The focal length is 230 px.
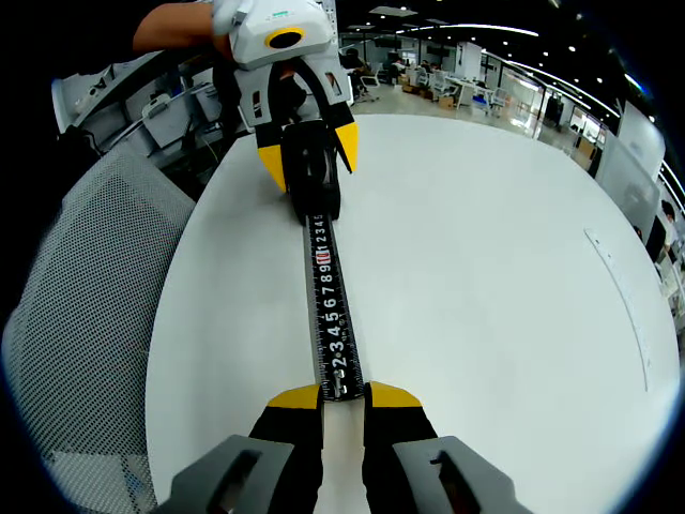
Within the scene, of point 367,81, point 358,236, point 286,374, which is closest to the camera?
point 286,374

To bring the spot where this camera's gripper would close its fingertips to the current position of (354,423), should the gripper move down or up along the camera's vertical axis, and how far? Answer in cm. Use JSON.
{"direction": "down", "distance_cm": 2.7}

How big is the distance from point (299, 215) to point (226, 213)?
0.094 metres

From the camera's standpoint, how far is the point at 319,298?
0.151 m

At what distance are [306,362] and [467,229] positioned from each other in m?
0.180

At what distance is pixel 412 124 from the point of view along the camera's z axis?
14.86 inches

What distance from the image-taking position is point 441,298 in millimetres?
154

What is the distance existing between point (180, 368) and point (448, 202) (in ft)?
0.956

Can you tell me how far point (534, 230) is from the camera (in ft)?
0.623

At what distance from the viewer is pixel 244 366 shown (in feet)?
0.433

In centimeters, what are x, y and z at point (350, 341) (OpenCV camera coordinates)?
(0.2, 4.2, 13.2)

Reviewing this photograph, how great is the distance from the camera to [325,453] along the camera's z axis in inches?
3.94

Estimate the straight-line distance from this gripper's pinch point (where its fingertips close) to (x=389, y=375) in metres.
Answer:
0.022

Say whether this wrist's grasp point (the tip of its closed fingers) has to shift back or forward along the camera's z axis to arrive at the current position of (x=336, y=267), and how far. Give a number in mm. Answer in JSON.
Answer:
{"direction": "forward", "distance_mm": 40}

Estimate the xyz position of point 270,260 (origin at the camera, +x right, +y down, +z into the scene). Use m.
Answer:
(-0.064, -0.009, 0.182)

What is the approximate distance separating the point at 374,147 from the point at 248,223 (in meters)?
0.210

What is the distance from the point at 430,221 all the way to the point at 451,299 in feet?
0.267

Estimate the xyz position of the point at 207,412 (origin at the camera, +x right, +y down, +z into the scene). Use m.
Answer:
(-0.096, 0.097, 0.111)

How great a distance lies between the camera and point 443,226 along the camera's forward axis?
19.4 centimetres

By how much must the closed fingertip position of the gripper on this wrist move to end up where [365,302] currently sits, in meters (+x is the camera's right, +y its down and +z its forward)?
(0.009, -0.040, 0.031)

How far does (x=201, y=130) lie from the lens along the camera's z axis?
809mm

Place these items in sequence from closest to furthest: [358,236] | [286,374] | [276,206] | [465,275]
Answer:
[286,374] < [465,275] < [358,236] < [276,206]

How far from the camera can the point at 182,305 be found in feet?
0.526

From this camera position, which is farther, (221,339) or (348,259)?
(348,259)

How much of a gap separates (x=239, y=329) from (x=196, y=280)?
7.4 centimetres

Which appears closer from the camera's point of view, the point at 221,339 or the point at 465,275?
the point at 221,339
